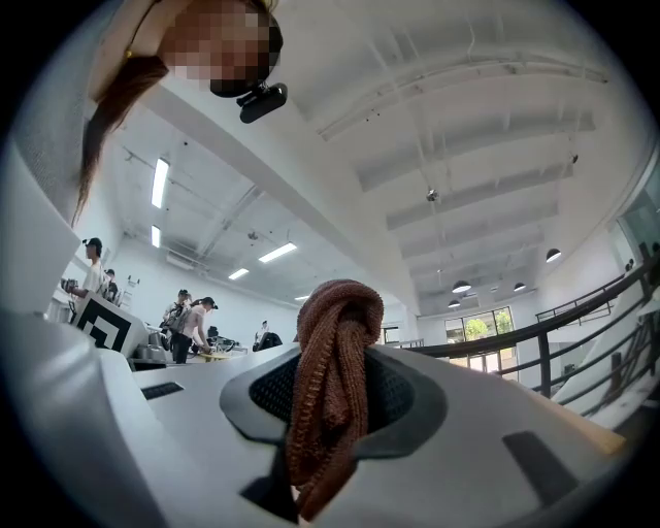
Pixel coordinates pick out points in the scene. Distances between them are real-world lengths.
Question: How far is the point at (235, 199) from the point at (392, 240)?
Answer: 391.3cm.

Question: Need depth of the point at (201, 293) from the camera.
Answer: 515.1cm.

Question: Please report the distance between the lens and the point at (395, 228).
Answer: 363.1cm.

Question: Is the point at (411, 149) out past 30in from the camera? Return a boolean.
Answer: True

